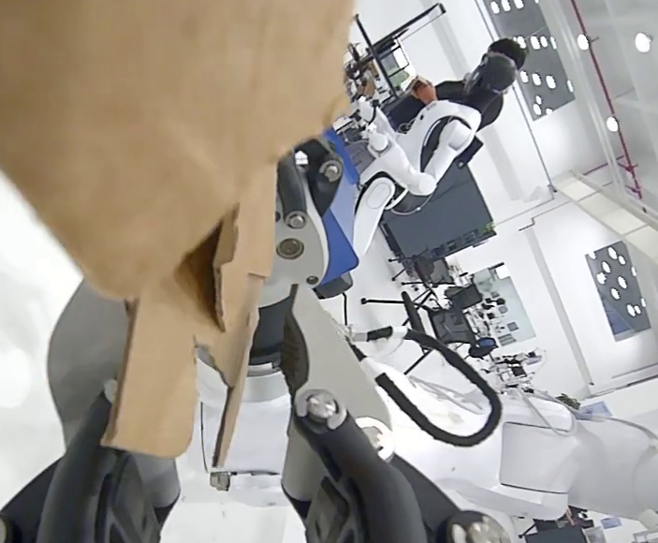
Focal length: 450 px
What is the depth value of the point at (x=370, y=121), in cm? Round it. Roughly 231 cm.
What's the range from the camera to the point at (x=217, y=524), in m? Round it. Roughly 0.37 m.
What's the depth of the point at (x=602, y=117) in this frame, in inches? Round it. Roughly 274 in.
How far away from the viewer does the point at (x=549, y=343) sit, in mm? Roughly 6896 mm.
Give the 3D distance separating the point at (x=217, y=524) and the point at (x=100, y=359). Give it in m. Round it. Roughly 0.34 m.
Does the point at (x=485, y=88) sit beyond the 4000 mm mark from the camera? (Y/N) N.
